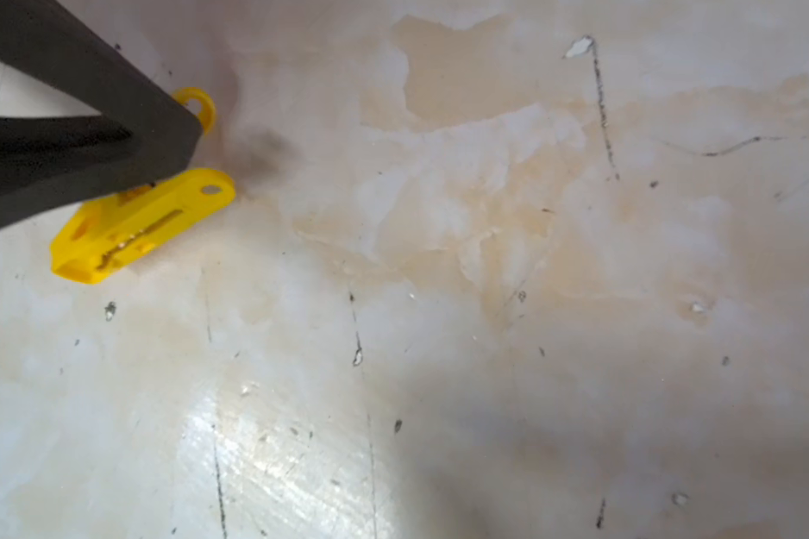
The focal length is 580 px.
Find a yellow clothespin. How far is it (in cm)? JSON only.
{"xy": [119, 228], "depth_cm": 14.8}
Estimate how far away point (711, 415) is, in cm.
13.1
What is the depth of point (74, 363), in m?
0.169
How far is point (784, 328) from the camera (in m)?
0.130
